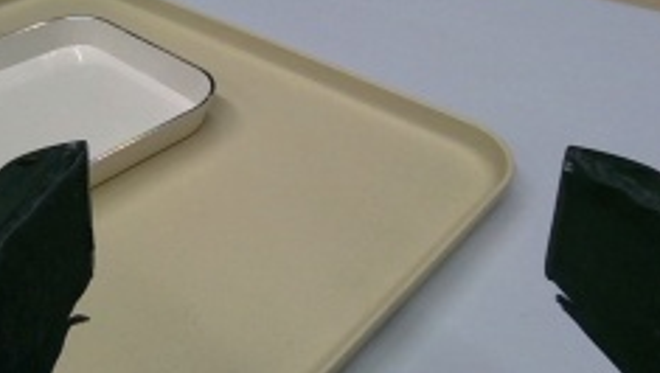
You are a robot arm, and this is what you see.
### From the camera, how far is the spot at pixel (346, 340)?
That's 20.6cm.

### Please tell me the depth of the spot at pixel (130, 121) as seen from the camera.
30.8cm or so.

### Less than 10cm from the camera: is that where the spot at pixel (490, 267) is? Write 1 for yes and 0 for no.
0

### What depth would a depth sensor at the camera report for the spot at pixel (610, 121)?
Somewhere near 33.4cm.

### Calculate the distance from the spot at pixel (139, 74) to the spot at pixel (428, 136).
17.0cm

### Which has the larger distance to the camera, the spot at pixel (139, 74) or the spot at pixel (529, 245)?
The more distant is the spot at pixel (139, 74).

### What's the spatial distance between the spot at pixel (130, 121) and the spot at pixel (490, 267)?
roughly 18.7cm

